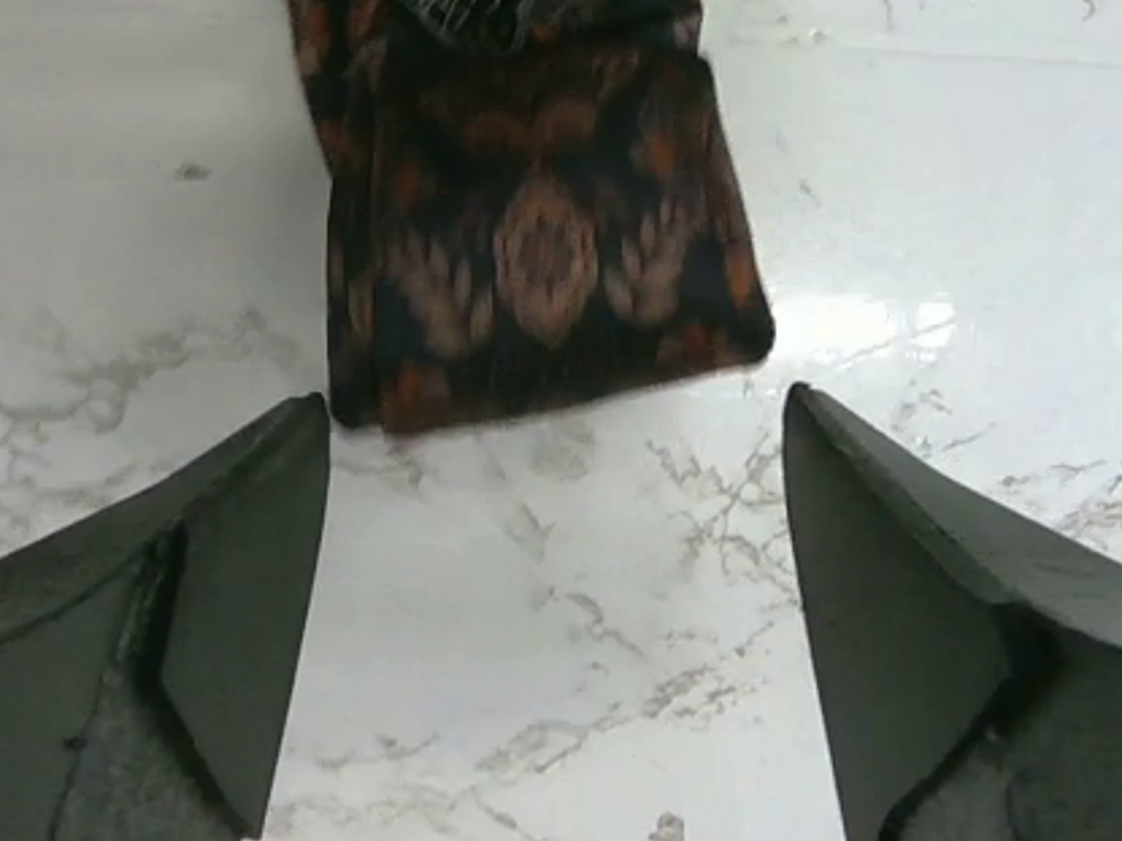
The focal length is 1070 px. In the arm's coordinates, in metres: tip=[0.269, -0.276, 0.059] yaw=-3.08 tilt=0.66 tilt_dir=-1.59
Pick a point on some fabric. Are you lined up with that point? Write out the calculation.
Fabric: at (539, 247)
Going straight down, the gripper lands at: (551, 407)
Error right in the picture: about -0.001 m
Error up in the picture: about 0.022 m
Picture right, in the arm's axes = (cos(yaw), sin(yaw)) = (cos(-3.08), sin(-3.08)) = (-0.998, -0.062)
Picture up, in the arm's axes = (-sin(yaw), cos(yaw)) = (0.062, -0.998)
Move = error right * picture right + error up * picture up = -0.001 * (-0.998, -0.062) + 0.022 * (0.062, -0.998) = (0.002, -0.022) m
Target = tip + move = (0.269, -0.276) + (0.002, -0.022) = (0.271, -0.298) m
Length of the move = sqrt(0.002^2 + (-0.022)^2) = 0.022 m
Lined up (within 0.02 m)? 0.022 >= 0.02, so no
